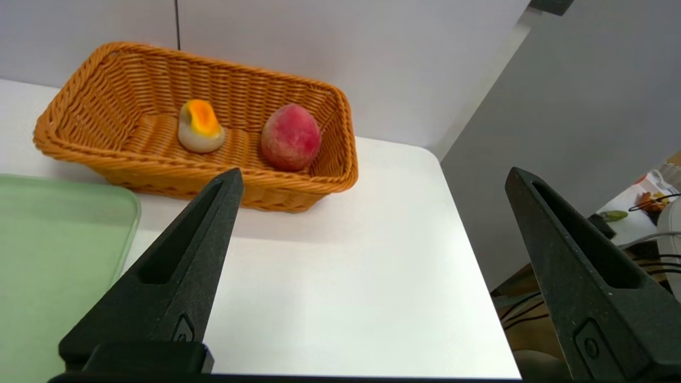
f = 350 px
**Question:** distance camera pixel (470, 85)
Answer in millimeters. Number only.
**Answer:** 508

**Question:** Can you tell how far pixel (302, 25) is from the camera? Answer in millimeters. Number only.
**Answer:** 418

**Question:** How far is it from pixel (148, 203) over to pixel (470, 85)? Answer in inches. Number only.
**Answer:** 18

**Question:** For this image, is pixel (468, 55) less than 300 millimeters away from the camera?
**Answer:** No.

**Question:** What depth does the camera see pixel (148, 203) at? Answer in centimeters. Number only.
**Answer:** 37

